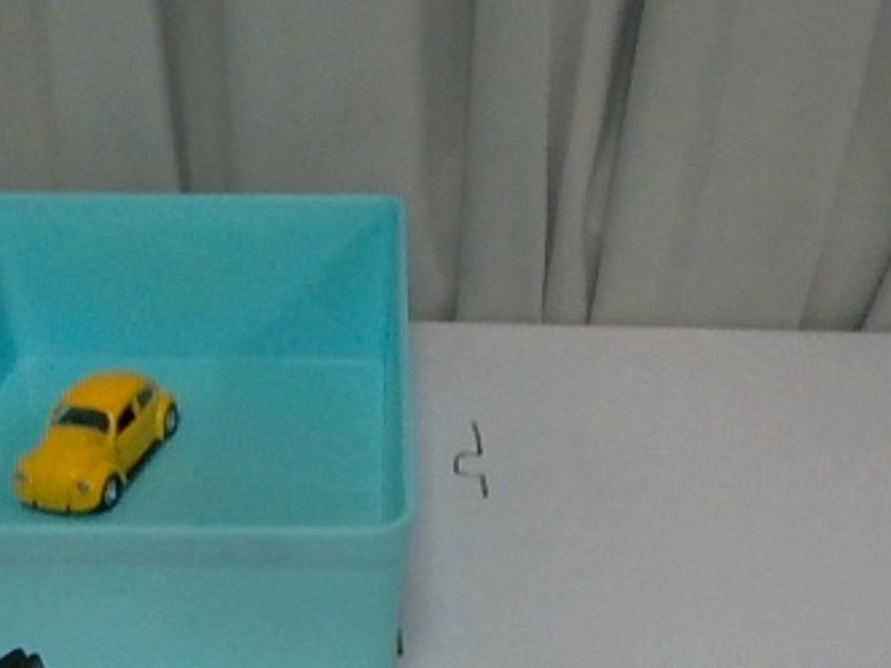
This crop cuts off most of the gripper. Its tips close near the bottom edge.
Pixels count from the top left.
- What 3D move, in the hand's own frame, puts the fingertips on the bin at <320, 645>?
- left 1.0 in / down 6.9 in / forward 7.9 in
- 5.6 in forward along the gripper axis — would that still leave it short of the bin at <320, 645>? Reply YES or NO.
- YES
